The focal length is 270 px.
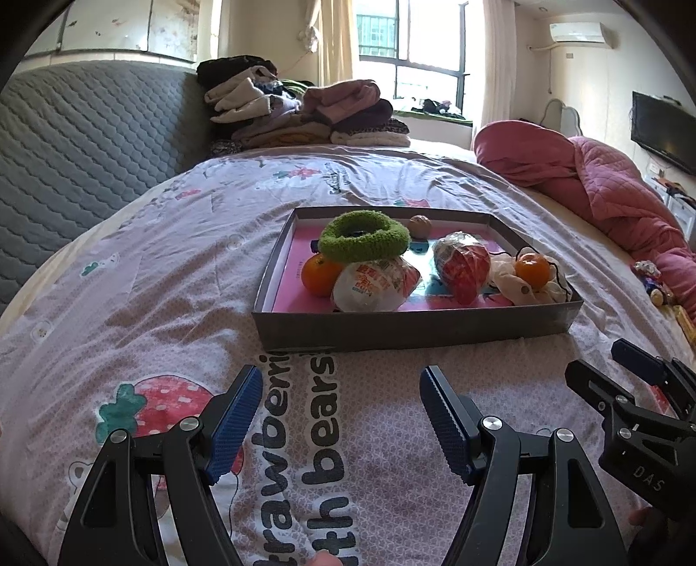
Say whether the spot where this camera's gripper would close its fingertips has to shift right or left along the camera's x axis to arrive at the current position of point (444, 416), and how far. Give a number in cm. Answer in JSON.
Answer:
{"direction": "right", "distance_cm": 3.6}

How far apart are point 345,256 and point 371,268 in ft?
0.067

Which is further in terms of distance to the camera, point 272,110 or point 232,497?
point 272,110

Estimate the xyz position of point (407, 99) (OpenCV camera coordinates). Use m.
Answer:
(0.706, -2.211, 2.325)

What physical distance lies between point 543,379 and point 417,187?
473 mm

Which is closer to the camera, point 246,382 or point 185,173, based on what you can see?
point 246,382

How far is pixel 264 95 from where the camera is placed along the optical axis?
3.217ft

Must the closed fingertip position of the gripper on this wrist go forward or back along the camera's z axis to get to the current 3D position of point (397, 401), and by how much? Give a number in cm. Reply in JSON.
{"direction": "forward", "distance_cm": 2.6}

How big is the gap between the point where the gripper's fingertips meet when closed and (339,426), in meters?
0.041

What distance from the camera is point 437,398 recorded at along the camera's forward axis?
9.3 cm

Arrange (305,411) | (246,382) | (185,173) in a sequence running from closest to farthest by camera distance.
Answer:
(246,382)
(305,411)
(185,173)

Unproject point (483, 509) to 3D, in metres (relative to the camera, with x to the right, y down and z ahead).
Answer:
(0.032, 0.048, 0.041)

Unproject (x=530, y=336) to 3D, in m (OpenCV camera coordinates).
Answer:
(0.167, 0.034, 0.197)

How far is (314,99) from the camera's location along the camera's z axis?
100.6 cm

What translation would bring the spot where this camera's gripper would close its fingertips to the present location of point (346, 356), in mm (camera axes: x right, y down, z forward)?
(2, 7, 58)

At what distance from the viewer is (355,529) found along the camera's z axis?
3.82 inches

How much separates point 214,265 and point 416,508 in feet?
0.954

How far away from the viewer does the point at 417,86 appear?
2534 mm

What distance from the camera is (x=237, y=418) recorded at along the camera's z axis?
0.083 m

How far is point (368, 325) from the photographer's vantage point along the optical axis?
18.0 centimetres

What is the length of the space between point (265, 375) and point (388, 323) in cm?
9.2

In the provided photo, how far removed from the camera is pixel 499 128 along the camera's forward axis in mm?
681

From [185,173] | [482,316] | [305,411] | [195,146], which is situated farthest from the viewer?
[195,146]

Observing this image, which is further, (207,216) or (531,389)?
(207,216)

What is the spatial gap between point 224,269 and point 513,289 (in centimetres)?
29.2

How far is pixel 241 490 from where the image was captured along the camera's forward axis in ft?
0.356

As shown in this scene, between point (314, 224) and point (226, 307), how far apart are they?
0.611 feet
